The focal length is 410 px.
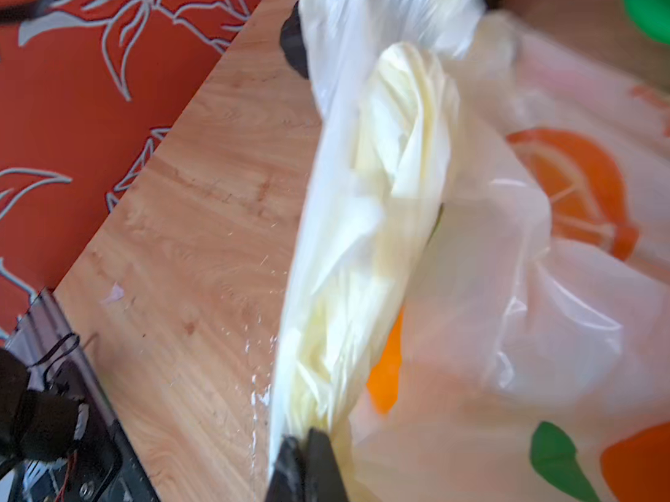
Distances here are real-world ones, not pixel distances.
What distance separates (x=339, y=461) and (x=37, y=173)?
2.374 ft

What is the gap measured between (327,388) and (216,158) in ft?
1.746

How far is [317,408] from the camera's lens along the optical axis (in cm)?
9.6

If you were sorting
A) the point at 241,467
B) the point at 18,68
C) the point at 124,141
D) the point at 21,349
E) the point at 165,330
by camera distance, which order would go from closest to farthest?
1. the point at 241,467
2. the point at 165,330
3. the point at 18,68
4. the point at 21,349
5. the point at 124,141

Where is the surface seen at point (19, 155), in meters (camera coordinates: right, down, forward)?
(-0.485, -0.138, 0.593)

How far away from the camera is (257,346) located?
39.0 cm

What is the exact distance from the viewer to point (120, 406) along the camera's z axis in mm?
449

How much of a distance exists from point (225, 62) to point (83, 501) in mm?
631

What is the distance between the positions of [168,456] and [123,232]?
357mm

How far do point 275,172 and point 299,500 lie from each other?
0.443 metres

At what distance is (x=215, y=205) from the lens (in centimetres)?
52.7

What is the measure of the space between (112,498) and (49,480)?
0.104 m

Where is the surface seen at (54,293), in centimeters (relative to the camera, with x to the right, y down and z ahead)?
(-46.1, 6.3, 65.3)

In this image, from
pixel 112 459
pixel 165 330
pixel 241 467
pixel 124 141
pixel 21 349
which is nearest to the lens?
pixel 241 467

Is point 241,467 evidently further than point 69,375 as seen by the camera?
No

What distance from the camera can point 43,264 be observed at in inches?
26.16

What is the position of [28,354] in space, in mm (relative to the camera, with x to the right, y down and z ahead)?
(-462, 145, 602)

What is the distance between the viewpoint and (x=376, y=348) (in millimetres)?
108

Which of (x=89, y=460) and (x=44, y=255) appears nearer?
(x=89, y=460)

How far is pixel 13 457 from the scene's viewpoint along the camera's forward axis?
384 millimetres

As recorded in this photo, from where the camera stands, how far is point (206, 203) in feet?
1.767

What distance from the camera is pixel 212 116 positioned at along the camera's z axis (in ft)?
2.099

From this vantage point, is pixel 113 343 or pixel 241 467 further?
pixel 113 343
